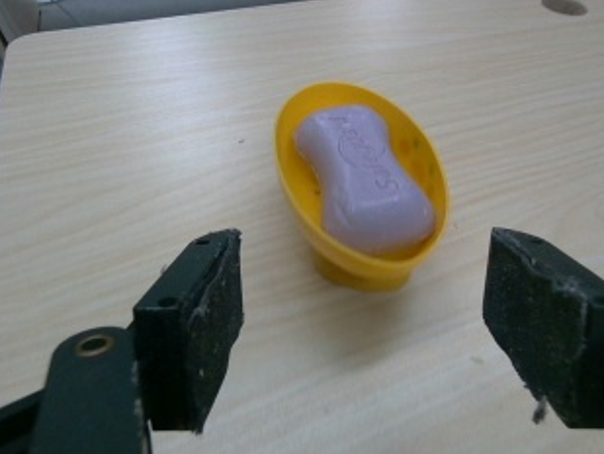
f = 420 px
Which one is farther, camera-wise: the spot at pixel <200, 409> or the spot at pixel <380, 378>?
The spot at pixel <380, 378> sits farther back.
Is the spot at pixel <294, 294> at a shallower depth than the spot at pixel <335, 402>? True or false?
false
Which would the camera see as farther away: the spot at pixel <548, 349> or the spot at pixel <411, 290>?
The spot at pixel <411, 290> is farther.
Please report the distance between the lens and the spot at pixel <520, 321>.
It's about 8.4 cm away.
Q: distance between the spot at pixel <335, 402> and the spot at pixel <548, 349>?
Best guess: 12.3 cm.
